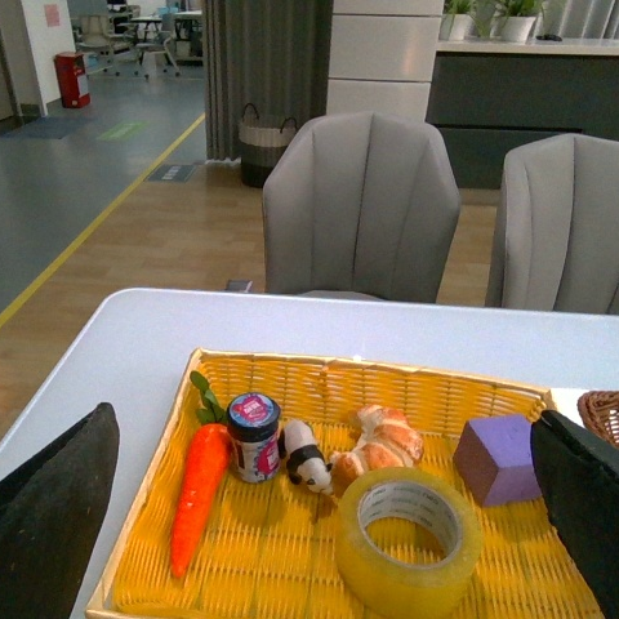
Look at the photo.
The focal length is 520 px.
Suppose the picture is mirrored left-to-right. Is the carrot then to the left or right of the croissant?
right

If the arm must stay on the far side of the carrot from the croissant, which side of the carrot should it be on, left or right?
left

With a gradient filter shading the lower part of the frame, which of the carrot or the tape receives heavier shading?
the tape

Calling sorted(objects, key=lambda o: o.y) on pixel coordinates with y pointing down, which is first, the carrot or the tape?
the carrot

